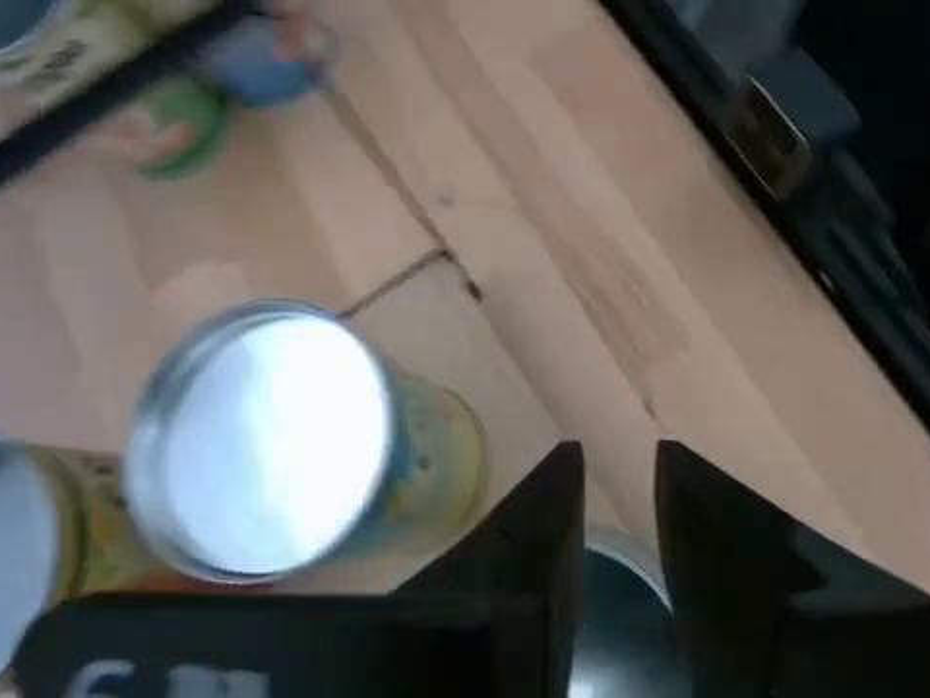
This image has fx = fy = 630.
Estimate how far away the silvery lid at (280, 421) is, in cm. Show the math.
Real span ~ 6.8 cm
Edges: (153, 549), (360, 342)
Apparent span = sqrt((360 - 153)**2 + (549 - 342)**2) = 293 px
Depth = focal length * real span / apparent span = 630 * 6.8 / 293 = 14.6 cm
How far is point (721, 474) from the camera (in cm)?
9.2
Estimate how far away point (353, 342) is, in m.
0.157
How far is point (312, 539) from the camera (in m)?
0.145
